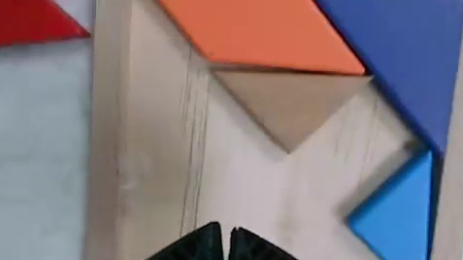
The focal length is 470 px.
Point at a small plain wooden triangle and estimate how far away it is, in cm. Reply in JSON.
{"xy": [291, 104], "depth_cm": 15.6}
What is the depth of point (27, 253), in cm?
17.9
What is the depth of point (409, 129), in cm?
15.7
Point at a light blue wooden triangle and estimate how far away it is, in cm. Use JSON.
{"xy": [402, 222], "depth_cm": 15.8}
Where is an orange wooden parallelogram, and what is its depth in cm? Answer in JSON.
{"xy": [244, 17], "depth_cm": 15.0}
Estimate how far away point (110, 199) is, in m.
0.17
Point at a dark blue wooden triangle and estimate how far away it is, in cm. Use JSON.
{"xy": [408, 38], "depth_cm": 14.5}
